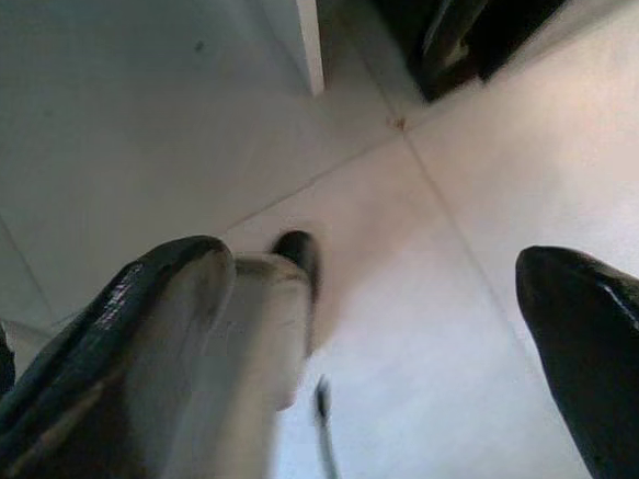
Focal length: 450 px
### Are the camera and pixel (582,87) more than 100 centimeters apart? Answer yes or no.
No

### Is pixel (627,396) farther from the camera than pixel (395,130)? Answer yes or no.
No

### Please estimate how far pixel (469,174) lies from pixel (355,156).
That's roughly 15.3 centimeters.

### Tell me the distance from the camera to pixel (147,341).
6.6 centimeters or so.

### For this image, determine the depth of pixel (355,156).
About 58.8 centimeters.

### how far apart pixel (147,341) and pixel (395,130)
It comes to 55.4 centimeters.

